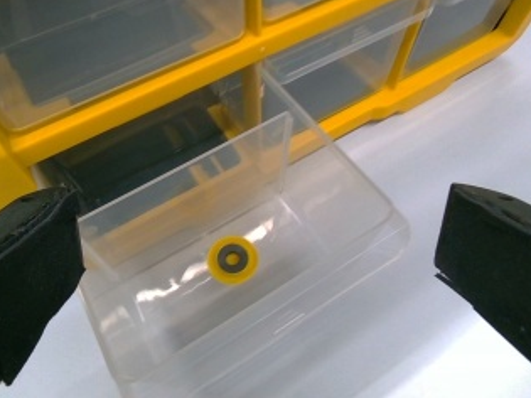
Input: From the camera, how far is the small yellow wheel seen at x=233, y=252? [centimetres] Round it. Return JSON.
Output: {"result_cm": 22}
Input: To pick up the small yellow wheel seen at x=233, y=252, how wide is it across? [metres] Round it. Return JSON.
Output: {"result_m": 0.03}
